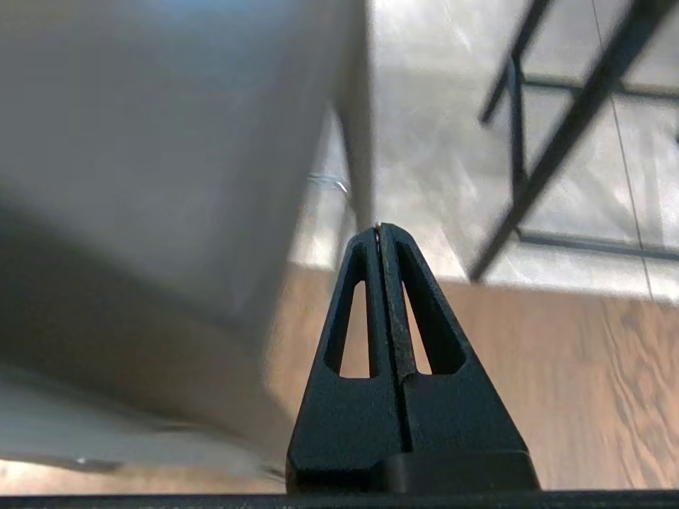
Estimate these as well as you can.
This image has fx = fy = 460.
Depth-wise, how much farther is the spot at (453, 122) than the spot at (506, 344)?
Options: 163 mm | 233 mm
233 mm
is the spot at (509, 312) behind the spot at (582, 461) depth-wise
Options: Yes | No
Yes
Which of the spot at (417, 31) or the spot at (471, 261) is the shorter distance from the camera?
Options: the spot at (471, 261) | the spot at (417, 31)
the spot at (471, 261)
The spot at (673, 429): less than 900 mm from camera?
Options: Yes | No
Yes
